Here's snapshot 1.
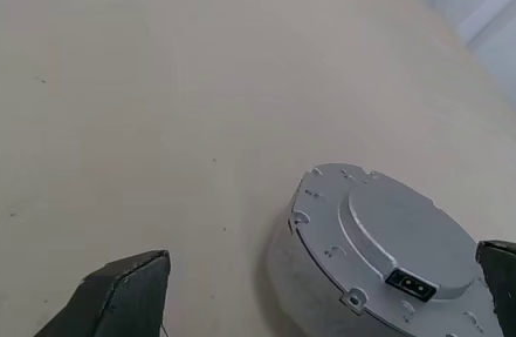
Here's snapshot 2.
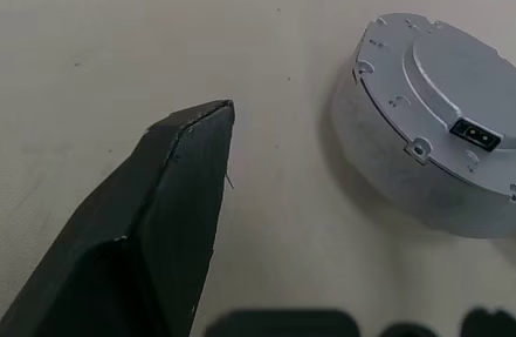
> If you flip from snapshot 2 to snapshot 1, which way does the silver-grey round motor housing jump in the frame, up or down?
down
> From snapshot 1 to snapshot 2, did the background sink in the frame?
no
